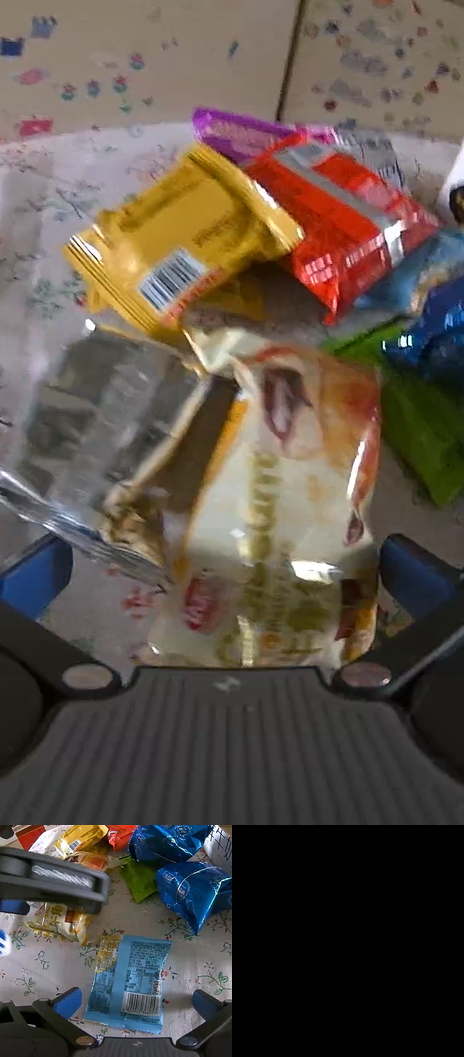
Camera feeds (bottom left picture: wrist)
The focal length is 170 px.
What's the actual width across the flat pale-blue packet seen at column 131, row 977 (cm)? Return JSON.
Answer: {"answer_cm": 6.2}
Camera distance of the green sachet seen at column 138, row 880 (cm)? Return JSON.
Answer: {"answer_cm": 19.4}
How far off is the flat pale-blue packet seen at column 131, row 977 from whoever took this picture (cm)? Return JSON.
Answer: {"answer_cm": 15.3}
